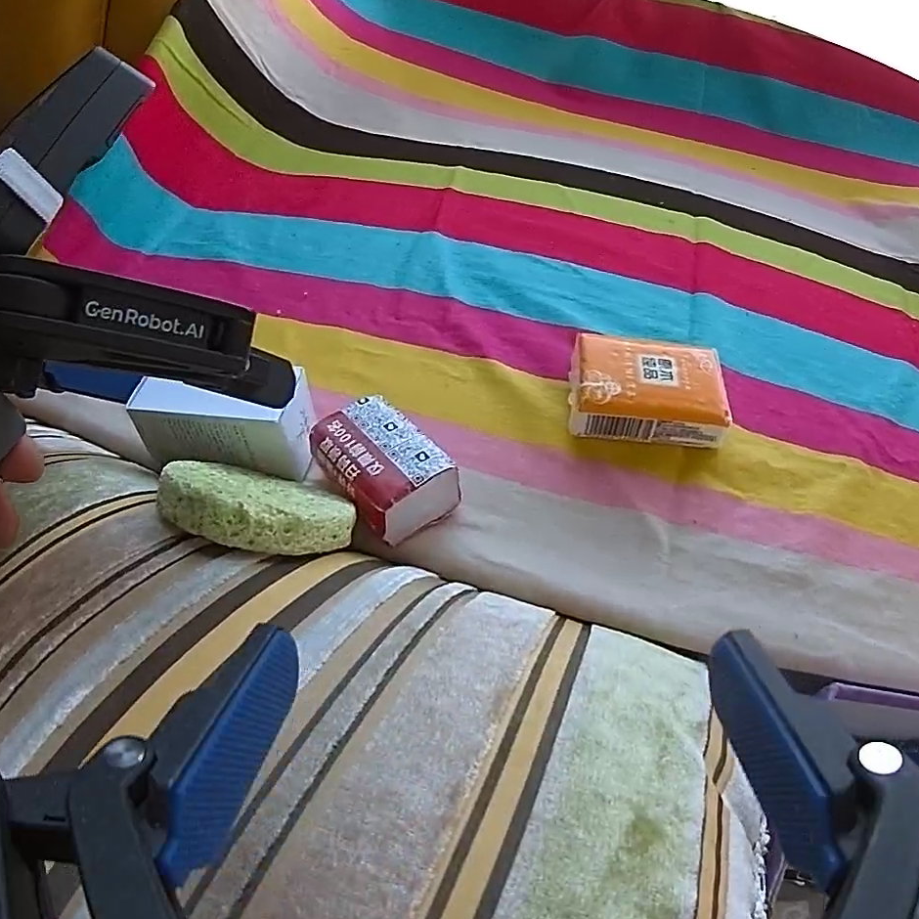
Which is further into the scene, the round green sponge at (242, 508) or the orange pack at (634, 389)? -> The orange pack.
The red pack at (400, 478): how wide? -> 41mm.
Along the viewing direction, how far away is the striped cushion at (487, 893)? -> 107mm.
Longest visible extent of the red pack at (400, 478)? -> 63mm.
